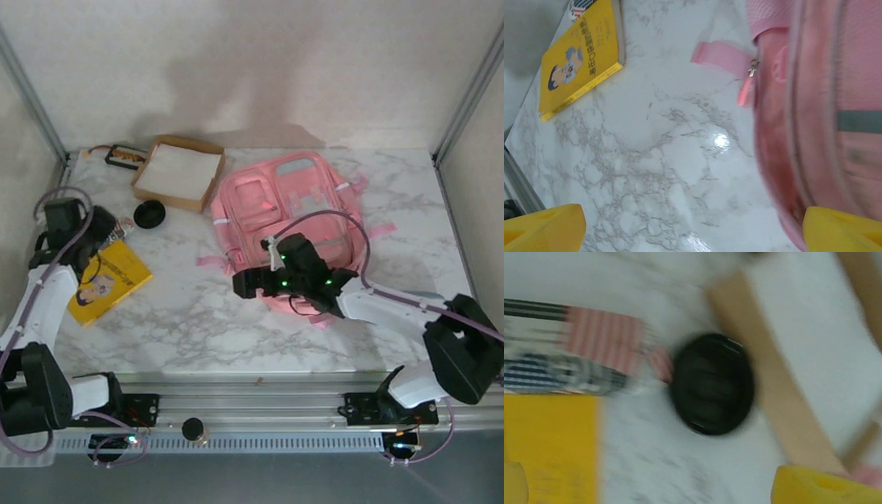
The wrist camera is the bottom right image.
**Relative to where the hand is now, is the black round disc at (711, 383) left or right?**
right

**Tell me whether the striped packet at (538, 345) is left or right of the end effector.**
left

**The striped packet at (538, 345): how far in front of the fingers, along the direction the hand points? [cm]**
11.9

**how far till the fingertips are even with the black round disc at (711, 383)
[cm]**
18.9

